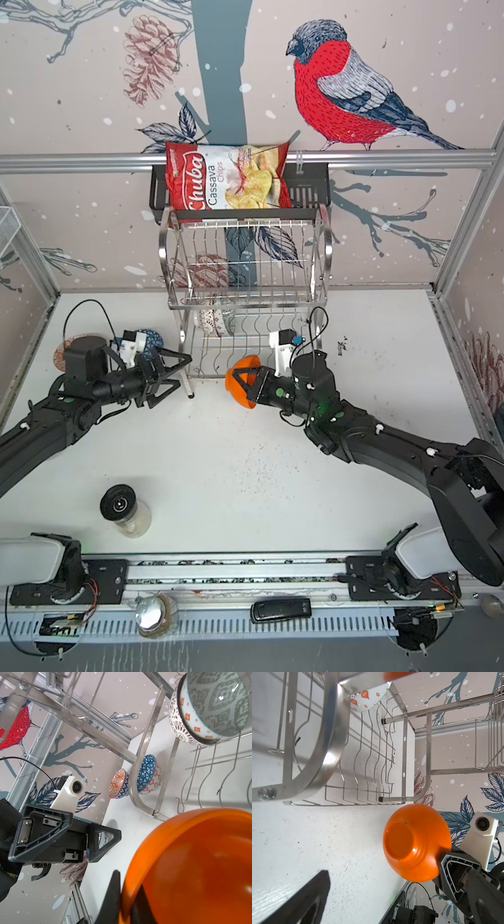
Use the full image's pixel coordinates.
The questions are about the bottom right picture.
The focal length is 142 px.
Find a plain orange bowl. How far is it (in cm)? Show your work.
Location: (414, 844)
Endpoints: (385, 826), (440, 854)
Size in pixels = sqrt((440 - 385)^2 + (854 - 826)^2) = 62 px
True size: about 8.1 cm
Depth = focal length * true size / size in pixels = 142 * 8.1 / 62 = 18.6 cm
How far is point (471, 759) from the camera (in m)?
0.733
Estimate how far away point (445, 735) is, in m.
0.795
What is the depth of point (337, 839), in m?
0.281
